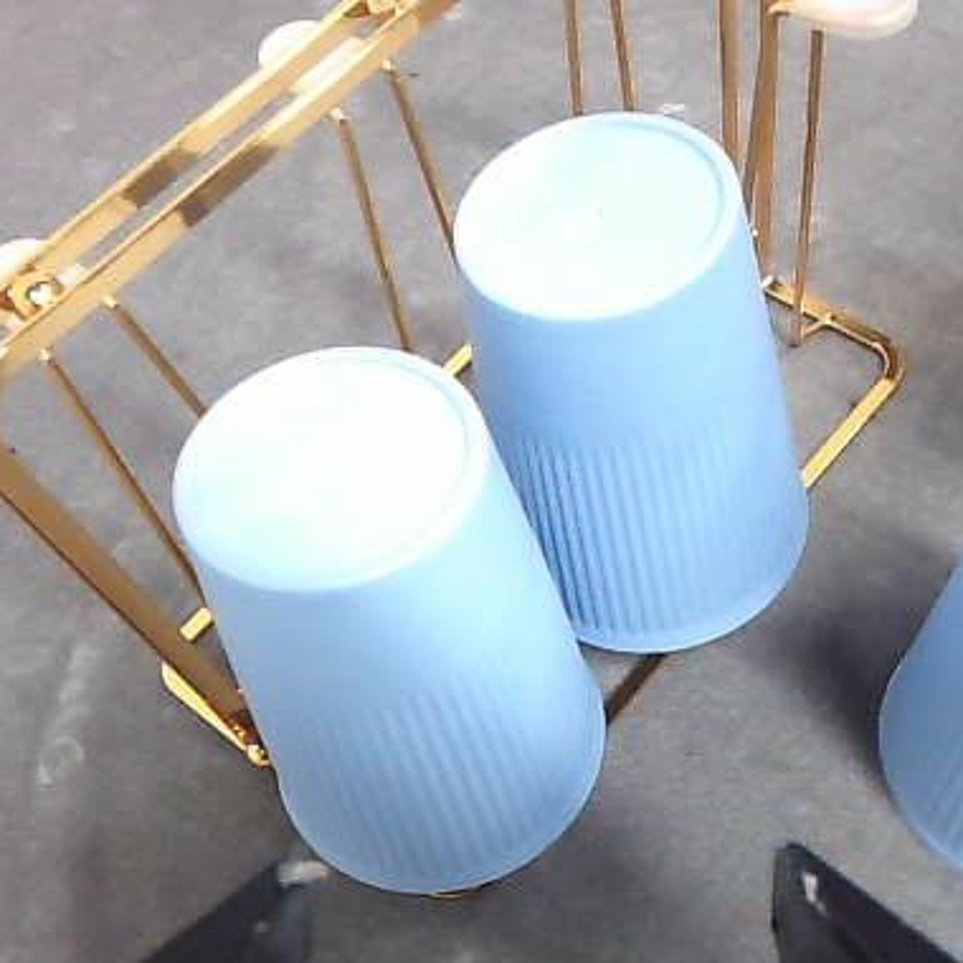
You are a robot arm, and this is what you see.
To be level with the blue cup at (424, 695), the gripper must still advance 8.9 centimeters.
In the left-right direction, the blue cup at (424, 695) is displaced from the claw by 2.3 centimeters left.
